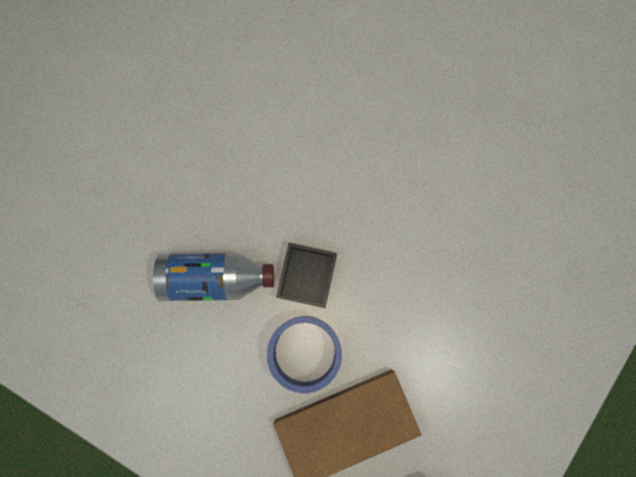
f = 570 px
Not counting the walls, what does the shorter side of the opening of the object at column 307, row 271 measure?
Roughly 5.5 cm.
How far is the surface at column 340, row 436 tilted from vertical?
Roughly 90°.
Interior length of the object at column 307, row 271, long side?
Roughly 6.3 cm.
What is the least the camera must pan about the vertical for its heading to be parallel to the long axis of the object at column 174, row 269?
Roughly 88°.
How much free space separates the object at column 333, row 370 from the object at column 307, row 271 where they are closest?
Roughly 1.4 cm.
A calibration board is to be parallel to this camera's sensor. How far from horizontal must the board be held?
Roughly 7°.
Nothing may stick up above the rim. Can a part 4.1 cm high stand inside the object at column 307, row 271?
No.
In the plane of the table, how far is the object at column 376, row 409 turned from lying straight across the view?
Roughly 23°.
